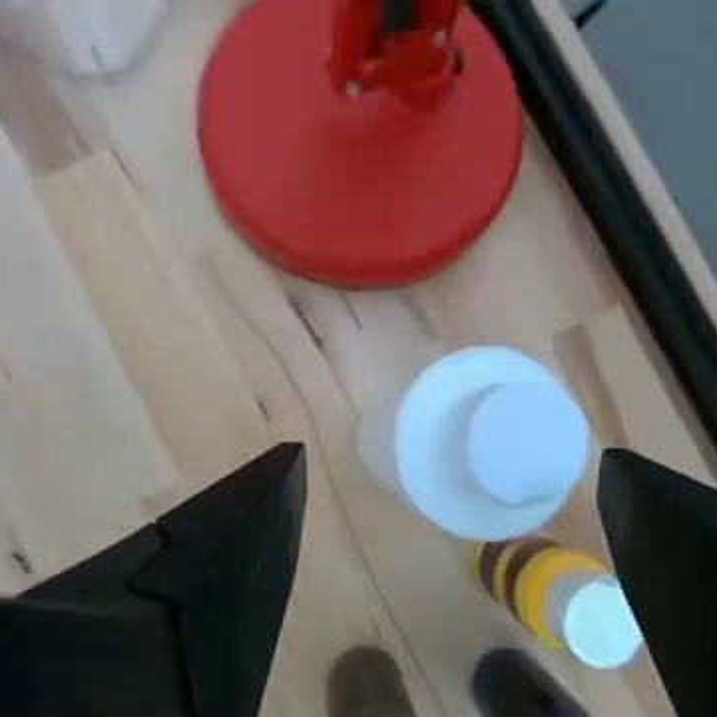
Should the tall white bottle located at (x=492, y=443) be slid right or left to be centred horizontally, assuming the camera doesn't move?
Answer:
left
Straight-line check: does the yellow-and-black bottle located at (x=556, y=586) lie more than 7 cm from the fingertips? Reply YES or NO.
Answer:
YES
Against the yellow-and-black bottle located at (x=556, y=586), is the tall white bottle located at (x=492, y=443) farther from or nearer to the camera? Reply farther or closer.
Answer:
closer
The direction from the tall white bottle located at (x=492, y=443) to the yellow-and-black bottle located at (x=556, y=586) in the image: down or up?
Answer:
down
